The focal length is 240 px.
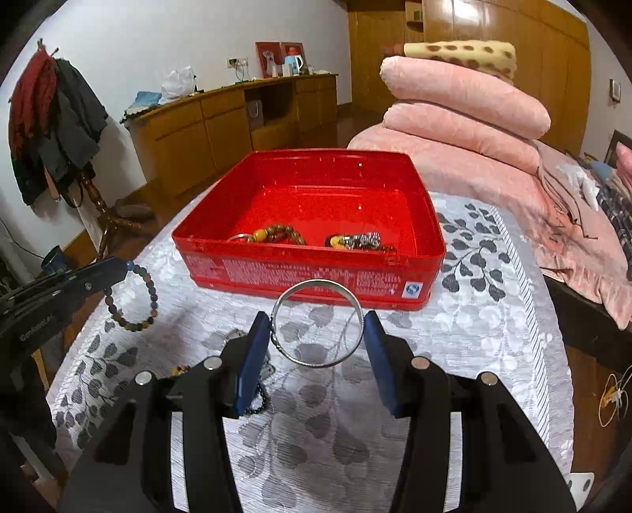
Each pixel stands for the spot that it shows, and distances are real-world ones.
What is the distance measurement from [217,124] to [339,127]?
145.6 centimetres

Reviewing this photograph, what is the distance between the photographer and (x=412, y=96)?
67.2 centimetres

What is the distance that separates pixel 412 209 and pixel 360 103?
3860 millimetres

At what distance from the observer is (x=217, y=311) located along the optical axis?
0.22 meters

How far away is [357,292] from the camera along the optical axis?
199mm

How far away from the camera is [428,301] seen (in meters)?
0.21

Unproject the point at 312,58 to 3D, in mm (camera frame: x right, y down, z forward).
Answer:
(-56, -2522, 2271)

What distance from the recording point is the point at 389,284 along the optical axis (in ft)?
0.61

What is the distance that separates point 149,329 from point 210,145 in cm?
157.6

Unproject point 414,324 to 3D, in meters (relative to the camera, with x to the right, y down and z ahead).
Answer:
(0.086, 0.058, 0.197)

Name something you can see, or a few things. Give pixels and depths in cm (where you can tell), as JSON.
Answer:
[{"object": "black bead bracelet", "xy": [257, 402]}, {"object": "brown bead bracelet", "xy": [281, 233]}, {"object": "metal watch", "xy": [237, 335]}, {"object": "patterned cloth", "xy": [494, 315], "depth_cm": 18.9}, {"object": "open red tin box", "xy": [308, 276]}]

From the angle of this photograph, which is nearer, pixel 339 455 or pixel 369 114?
pixel 339 455

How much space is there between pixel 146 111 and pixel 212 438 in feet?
5.43

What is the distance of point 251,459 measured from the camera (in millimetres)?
122

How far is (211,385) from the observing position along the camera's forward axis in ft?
0.20

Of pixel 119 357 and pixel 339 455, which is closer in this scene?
pixel 339 455

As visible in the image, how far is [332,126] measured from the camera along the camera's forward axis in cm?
240.3

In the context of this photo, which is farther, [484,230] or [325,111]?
[325,111]
